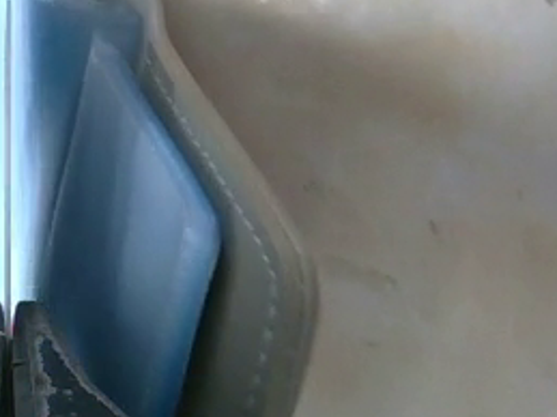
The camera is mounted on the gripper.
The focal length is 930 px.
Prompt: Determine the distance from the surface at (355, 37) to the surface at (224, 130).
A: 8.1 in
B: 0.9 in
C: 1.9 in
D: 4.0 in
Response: B

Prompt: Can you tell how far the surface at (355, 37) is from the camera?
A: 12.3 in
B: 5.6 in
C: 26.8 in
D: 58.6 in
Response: B

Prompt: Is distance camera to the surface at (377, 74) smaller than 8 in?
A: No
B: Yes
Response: B

